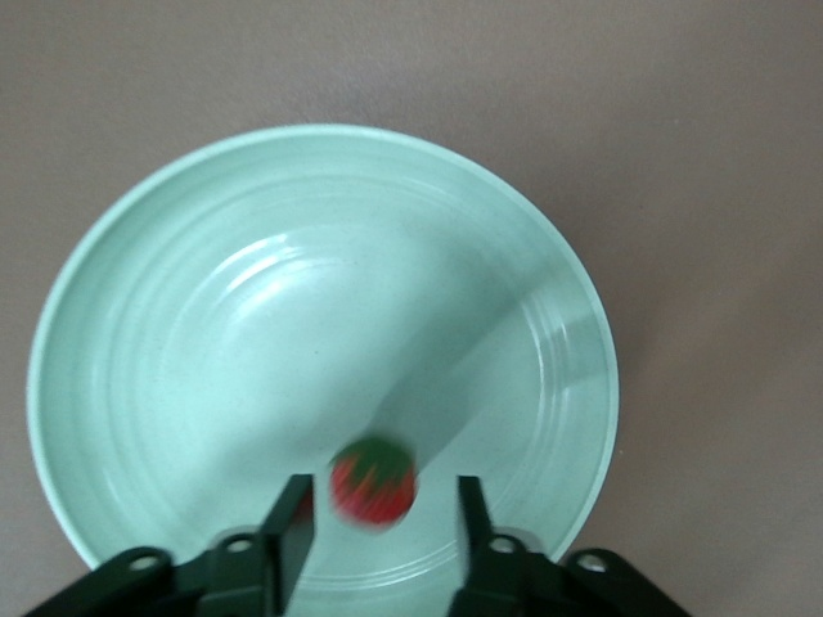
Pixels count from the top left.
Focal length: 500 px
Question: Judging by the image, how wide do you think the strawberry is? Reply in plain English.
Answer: I'd put it at 3.0 centimetres.

